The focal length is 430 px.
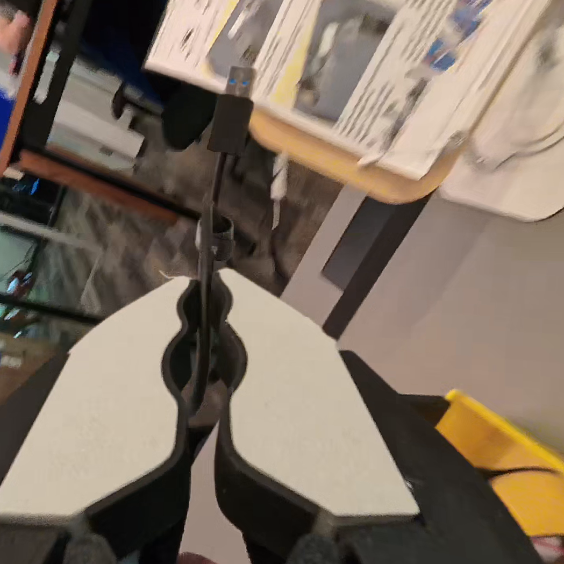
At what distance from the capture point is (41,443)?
0.07 metres

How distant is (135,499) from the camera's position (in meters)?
0.06

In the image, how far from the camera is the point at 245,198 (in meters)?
2.40

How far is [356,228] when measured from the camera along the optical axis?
792 millimetres

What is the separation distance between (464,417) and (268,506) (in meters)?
0.49

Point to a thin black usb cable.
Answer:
[209,244]

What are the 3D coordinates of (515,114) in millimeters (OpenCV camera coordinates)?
(286, -209, 637)

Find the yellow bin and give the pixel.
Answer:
[561,462]

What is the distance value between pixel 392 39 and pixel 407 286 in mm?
327

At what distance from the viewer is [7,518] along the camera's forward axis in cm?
5.4

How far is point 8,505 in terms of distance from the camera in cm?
5.5

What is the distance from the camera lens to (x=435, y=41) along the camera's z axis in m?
0.49

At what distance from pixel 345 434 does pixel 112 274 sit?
4031 mm

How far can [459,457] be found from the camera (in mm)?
75

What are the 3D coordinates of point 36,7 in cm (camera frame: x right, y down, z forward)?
(-83.3, -91.5, 139.6)
